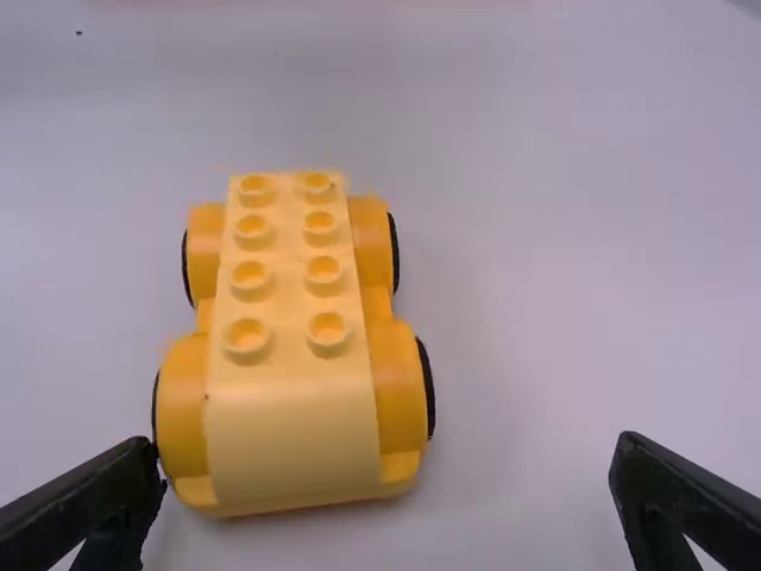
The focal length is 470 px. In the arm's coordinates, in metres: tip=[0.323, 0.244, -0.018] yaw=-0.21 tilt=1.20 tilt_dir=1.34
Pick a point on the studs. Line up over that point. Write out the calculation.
Studs: pixel (327, 331)
Spot straight below the gripper: (385, 462)
Offset right in the image ≈ -0.012 m
Offset up in the image ≈ 0.020 m
Image right, in the arm's axes = (cos(yaw), sin(yaw)) = (cos(-0.21), sin(-0.21)) = (0.978, -0.208)
Image up, in the arm's axes = (-sin(yaw), cos(yaw)) = (0.208, 0.978)
Move = offset right * image right + offset up * image up = -0.012 * (0.978, -0.208) + 0.020 * (0.208, 0.978) = (-0.008, 0.022) m
Goal = tip + move = (0.323, 0.244) + (-0.008, 0.022) = (0.315, 0.266) m
Distance to move = sqrt((-0.008)^2 + 0.022^2) = 0.023 m
Lined up before the move (within 0.02 m)? 0.023 >= 0.02, so no
